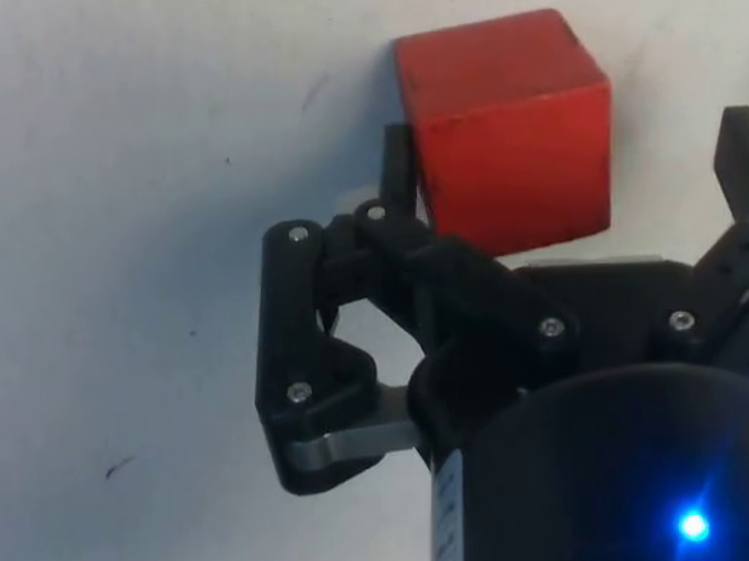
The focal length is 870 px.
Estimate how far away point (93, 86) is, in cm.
24.4
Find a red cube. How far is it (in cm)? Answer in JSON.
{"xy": [507, 98], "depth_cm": 21.9}
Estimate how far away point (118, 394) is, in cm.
31.4
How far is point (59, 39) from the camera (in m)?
0.23
